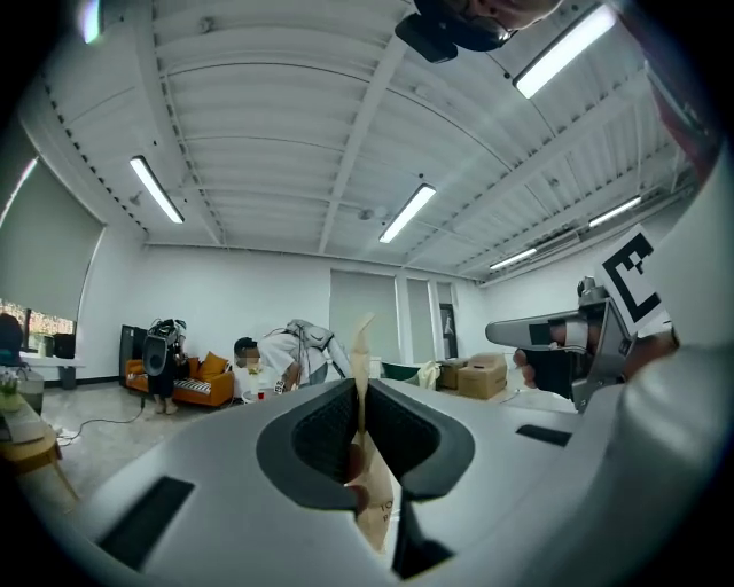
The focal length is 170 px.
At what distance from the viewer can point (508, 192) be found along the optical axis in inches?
63.04

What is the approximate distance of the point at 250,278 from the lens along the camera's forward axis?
2756 millimetres

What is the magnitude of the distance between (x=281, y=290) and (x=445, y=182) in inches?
118.83

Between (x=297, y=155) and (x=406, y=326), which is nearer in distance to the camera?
(x=297, y=155)

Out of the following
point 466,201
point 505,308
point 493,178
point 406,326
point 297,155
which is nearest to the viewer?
point 297,155

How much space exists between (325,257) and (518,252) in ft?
14.092

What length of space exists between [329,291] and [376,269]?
117.4 cm

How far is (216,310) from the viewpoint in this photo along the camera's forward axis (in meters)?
2.419

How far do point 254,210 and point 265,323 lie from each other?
1.820 metres

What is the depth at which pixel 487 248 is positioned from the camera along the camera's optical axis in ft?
10.189

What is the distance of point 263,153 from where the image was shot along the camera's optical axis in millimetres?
1324

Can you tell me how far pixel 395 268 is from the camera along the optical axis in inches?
155.21

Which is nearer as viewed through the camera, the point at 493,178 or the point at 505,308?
the point at 493,178

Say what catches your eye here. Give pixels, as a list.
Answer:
- orange sofa [194,388]
- toothbrush [365,351]

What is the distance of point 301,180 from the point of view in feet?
5.764

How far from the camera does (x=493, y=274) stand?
450.3 centimetres

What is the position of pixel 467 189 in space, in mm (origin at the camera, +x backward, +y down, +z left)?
(-1862, -1387, -1373)

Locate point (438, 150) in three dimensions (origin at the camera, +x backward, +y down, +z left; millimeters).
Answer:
(-1389, -1489, -781)
